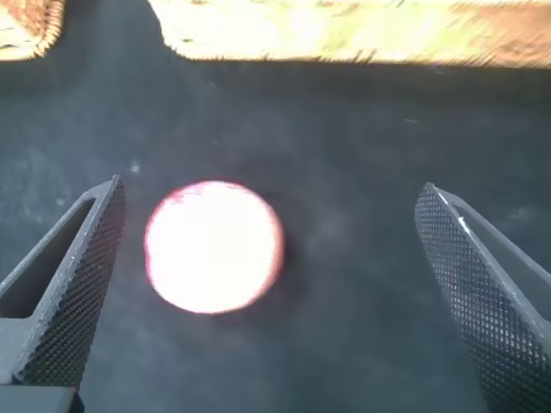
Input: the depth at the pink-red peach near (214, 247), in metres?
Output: 0.192
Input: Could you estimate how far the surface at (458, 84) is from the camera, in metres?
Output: 0.246
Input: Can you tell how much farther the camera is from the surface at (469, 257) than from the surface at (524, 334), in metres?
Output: 0.021
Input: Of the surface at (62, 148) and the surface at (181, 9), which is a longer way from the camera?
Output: surface at (62, 148)
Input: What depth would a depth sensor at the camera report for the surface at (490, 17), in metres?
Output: 0.199
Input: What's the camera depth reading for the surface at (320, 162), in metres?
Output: 0.243
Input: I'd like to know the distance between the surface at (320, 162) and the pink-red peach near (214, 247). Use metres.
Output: 0.089
